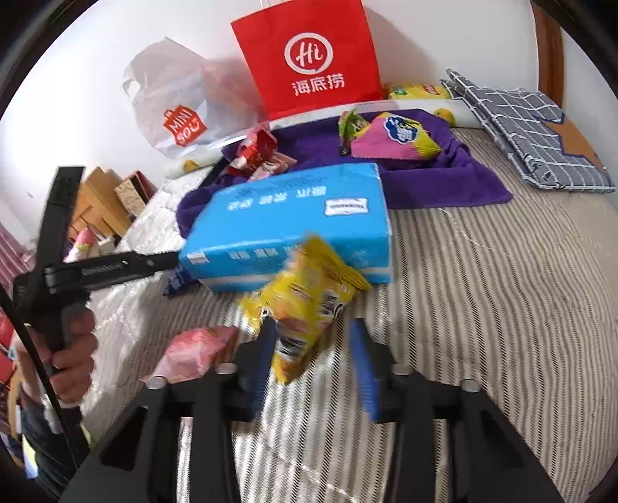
the pink packet at [193, 352] → the yellow snack packet at [305, 302] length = 82 mm
viewer distance to the yellow snack packet at [305, 302] = 128 mm
the spot at [180, 80]–the blue tissue pack at [290, 221] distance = 420 mm
the blue tissue pack at [290, 221] depth estimate = 148 mm
sensor-to-spot at [373, 300] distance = 163 mm
camera depth of the pink packet at [193, 352] = 133 mm
